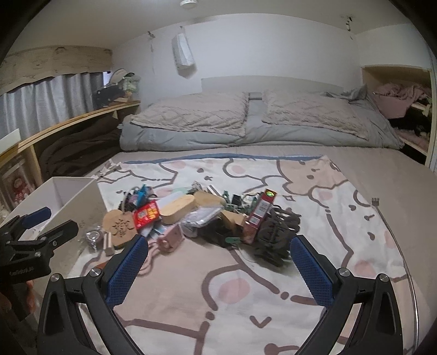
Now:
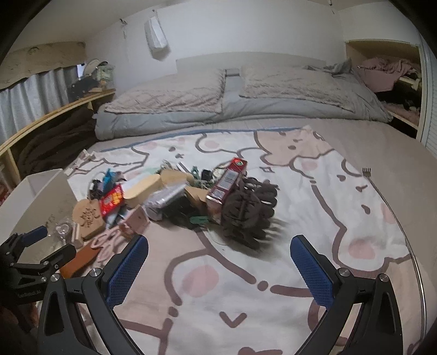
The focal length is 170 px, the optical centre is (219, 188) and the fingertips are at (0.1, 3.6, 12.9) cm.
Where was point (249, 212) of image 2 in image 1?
[279, 237]
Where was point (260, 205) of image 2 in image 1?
[288, 231]
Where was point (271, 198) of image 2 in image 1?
[295, 225]
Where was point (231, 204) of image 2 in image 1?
[264, 229]
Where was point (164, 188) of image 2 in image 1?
[199, 209]
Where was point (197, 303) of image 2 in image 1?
[231, 309]
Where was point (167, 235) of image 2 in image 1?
[202, 251]
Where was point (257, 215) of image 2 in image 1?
[285, 239]
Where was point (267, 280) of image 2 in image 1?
[288, 291]
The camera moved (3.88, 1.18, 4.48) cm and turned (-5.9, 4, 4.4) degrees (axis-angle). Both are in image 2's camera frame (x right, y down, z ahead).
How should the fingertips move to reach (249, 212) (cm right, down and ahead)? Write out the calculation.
Same point in image 1: (279, 237)
Lens distortion: too large to triangulate
Estimated depth ≈ 18.9 cm
Right of the camera = (x - centre x) * depth / focal length = (249 - 219) * 18.9 / 170 = 3.3 cm
Down from the camera = (y - centre y) * depth / focal length = (212 - 188) * 18.9 / 170 = 2.7 cm
Offset = (right, down, depth) - fingertips = (3.3, 2.7, 18.9) - (0.1, 3.6, 12.9) = (3.2, -0.9, 6.0) cm
If I closed now, would that point be between the fingertips? no
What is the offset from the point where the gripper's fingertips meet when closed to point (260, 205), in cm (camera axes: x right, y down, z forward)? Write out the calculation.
Same point in image 1: (288, 231)
Lens distortion: too large to triangulate
Estimated depth ≈ 18.4 cm
Right of the camera = (x - centre x) * depth / focal length = (260 - 219) * 18.4 / 170 = 4.4 cm
Down from the camera = (y - centre y) * depth / focal length = (205 - 188) * 18.4 / 170 = 1.8 cm
Offset = (right, down, depth) - fingertips = (4.4, 1.8, 18.4) - (0.1, 3.6, 12.9) = (4.3, -1.8, 5.5) cm
If I closed now, would that point be between the fingertips? no
